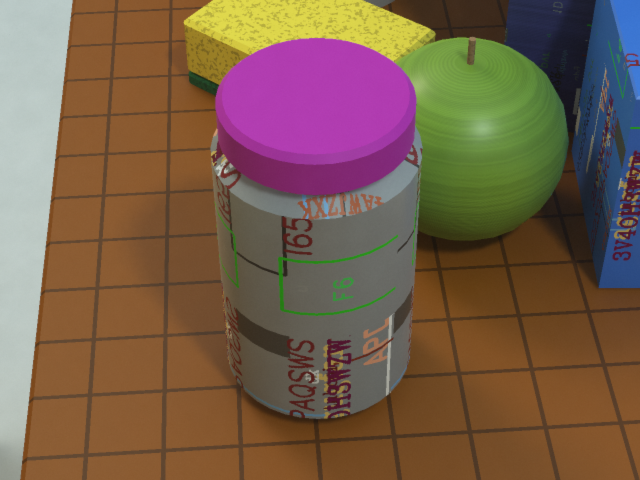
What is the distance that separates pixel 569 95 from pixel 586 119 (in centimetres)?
3.1

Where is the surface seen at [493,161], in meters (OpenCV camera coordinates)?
(0.059, -0.027, 0.457)

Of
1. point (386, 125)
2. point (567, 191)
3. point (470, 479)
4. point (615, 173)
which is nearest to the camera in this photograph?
point (386, 125)

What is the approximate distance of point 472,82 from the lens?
46.2 cm

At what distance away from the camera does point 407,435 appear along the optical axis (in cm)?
43.9

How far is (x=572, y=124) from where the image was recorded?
54.4 cm

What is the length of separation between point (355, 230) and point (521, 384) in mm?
107

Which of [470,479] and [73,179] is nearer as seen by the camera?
[470,479]

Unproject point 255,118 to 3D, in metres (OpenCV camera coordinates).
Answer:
(-0.018, -0.034, 0.375)

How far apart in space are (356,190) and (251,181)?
0.098ft

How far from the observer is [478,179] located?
1.503ft

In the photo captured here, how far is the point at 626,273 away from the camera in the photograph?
479 millimetres

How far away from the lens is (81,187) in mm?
527

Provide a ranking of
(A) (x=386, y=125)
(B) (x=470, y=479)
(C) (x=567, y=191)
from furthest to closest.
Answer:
(C) (x=567, y=191), (B) (x=470, y=479), (A) (x=386, y=125)

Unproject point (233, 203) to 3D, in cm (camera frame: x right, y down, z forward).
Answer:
(-2.5, -1.0, 38.5)

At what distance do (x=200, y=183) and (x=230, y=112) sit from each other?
15.3 centimetres

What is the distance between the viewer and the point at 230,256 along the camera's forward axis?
0.405m

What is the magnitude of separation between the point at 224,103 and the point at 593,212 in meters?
0.173

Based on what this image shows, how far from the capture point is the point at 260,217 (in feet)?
1.246

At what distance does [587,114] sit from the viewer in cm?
50.5

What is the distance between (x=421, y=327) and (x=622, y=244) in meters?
0.076

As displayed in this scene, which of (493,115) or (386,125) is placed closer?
(386,125)
